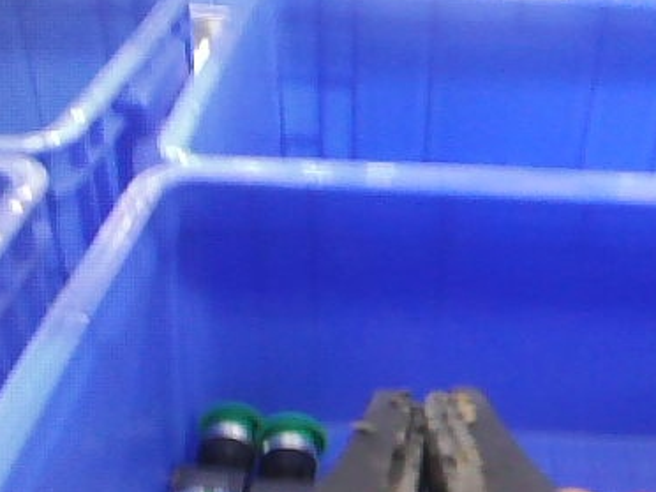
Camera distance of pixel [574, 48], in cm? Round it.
67 cm.
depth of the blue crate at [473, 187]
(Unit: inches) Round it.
16 in.
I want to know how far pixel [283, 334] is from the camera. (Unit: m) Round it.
0.45 m.
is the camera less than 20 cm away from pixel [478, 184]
No.
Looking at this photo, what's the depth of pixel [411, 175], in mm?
417 mm.
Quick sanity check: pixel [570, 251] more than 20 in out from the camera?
No.
